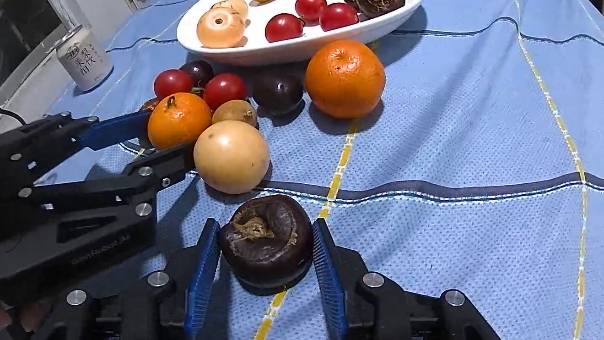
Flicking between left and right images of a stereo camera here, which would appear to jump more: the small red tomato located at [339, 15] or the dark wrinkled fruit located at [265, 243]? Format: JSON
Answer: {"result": "the dark wrinkled fruit"}
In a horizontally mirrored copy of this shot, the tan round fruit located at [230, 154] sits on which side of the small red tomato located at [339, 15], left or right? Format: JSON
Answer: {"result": "right"}
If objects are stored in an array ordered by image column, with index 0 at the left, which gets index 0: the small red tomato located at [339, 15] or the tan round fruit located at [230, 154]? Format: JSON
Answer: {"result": "the tan round fruit"}
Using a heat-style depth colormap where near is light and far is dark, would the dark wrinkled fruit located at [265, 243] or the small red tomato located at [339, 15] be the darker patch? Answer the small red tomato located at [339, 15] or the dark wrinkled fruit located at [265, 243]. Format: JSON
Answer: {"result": "the small red tomato"}
